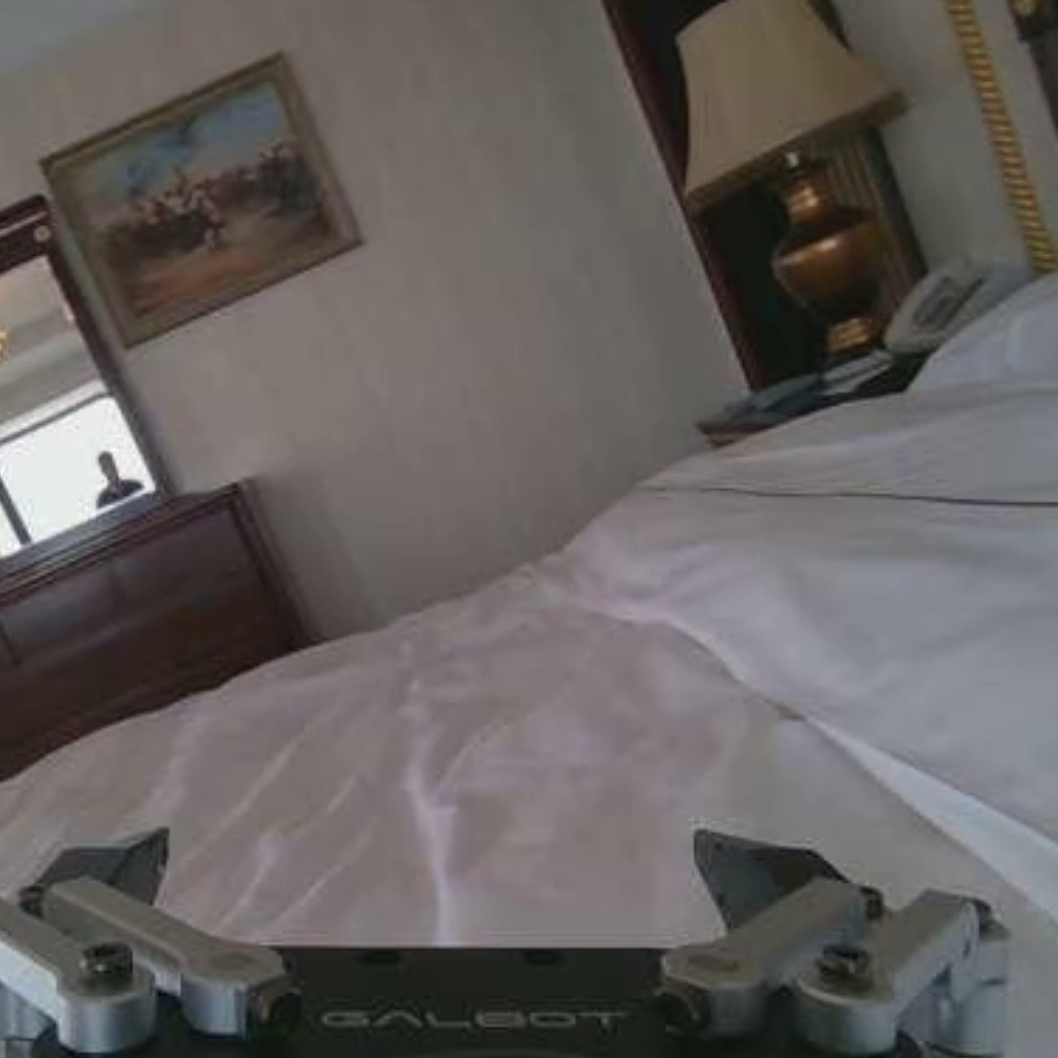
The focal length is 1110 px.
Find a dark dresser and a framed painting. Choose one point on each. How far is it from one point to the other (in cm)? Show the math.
Dark dresser: pixel (165, 605), depth ≈ 300.8 cm
Framed painting: pixel (204, 201), depth ≈ 331.1 cm
Difference across the image ≈ 121.1 cm
Depth difference = 331.1 − 300.8 = 30.3 cm
Total distance = √(difference across the image² + depth difference²) = √(121.1² + 30.3²) = 124.8 cm
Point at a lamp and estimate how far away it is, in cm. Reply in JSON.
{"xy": [780, 88], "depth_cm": 200.1}
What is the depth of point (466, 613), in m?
1.426
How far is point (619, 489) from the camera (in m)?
3.473
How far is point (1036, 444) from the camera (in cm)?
71.4
